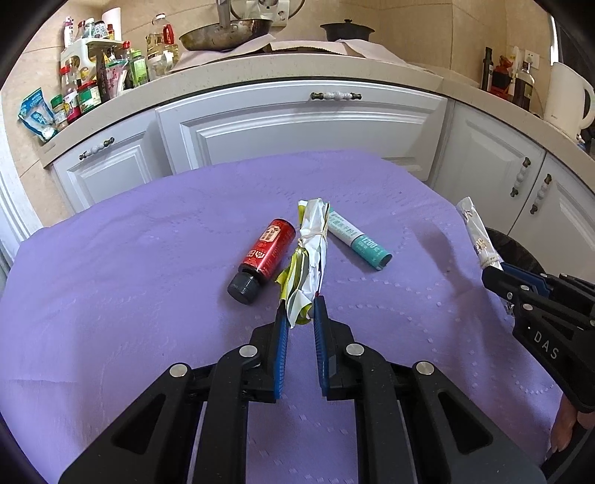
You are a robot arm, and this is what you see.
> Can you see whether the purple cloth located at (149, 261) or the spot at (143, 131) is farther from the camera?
spot at (143, 131)
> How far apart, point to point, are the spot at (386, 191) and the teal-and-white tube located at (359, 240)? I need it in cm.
10.9
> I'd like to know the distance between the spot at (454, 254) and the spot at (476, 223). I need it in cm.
3.9
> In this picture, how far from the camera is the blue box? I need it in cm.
not in this picture
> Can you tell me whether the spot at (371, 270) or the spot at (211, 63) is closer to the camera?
spot at (371, 270)
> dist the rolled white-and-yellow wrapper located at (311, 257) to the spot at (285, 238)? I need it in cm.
5.6
